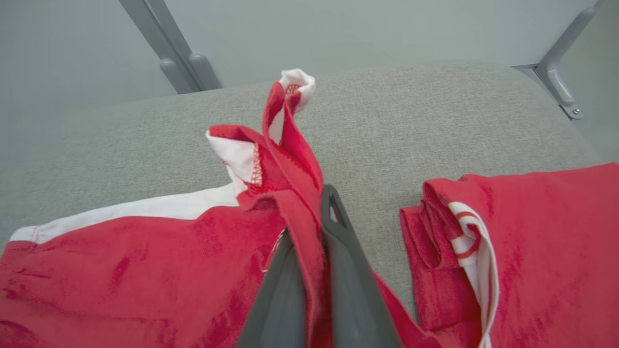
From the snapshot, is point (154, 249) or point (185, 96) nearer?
point (154, 249)

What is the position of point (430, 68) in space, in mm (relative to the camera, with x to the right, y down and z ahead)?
(155, -132, 294)

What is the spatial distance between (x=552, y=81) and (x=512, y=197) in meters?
0.812

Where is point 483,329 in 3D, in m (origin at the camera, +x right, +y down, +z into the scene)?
(0.106, 0.093, 0.137)

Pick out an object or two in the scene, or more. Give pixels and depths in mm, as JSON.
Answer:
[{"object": "garment", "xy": [144, 270], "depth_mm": 160}]

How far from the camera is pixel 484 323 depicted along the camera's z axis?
137mm

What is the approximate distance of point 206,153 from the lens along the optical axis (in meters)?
0.235

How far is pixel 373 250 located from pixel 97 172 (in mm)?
270

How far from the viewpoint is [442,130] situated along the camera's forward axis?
234 mm

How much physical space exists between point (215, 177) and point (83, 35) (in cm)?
52.6

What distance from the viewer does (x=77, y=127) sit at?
0.277m

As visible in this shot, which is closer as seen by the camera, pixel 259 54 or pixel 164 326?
pixel 164 326

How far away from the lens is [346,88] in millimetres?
278

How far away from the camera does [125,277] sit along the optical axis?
0.157 m

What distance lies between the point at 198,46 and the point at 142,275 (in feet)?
1.693

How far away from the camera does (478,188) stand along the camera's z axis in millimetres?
162

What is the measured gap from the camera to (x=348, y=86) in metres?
0.280

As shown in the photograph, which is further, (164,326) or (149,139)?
(149,139)
